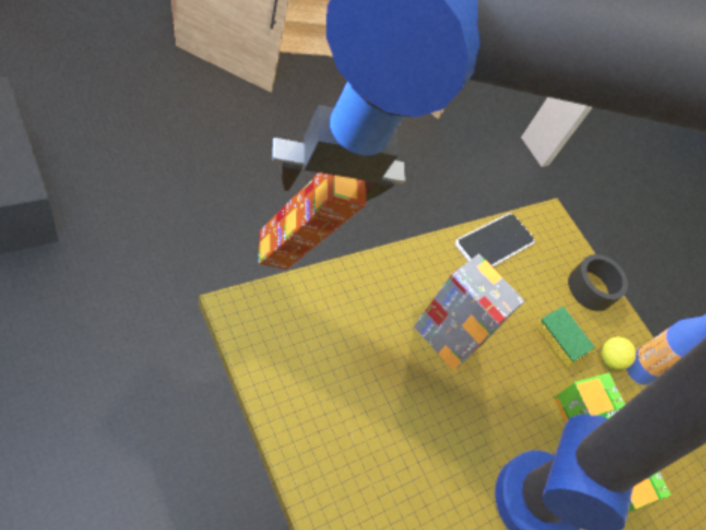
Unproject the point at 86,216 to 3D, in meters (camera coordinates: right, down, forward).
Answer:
(-0.817, -0.147, 2.018)

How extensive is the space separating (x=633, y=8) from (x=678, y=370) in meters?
0.368

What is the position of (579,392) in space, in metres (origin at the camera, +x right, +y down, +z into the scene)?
(0.355, 0.201, 0.968)

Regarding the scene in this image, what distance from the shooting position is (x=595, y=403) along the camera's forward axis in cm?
96.3

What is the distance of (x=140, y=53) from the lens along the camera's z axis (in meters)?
2.441

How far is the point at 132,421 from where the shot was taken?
1.724 metres

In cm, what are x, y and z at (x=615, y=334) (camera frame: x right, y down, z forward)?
(48.4, 12.8, 113.4)

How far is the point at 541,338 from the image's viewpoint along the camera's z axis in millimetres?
1088

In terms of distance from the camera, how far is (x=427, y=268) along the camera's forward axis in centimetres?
110.8

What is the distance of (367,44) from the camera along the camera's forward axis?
0.420 m

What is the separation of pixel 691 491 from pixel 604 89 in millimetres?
877

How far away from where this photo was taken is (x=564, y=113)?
249.5 cm

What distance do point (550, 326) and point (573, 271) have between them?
156 mm

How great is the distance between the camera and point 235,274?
2.037 meters

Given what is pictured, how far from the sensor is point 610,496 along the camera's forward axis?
72.9cm

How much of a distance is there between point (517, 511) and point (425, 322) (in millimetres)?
310
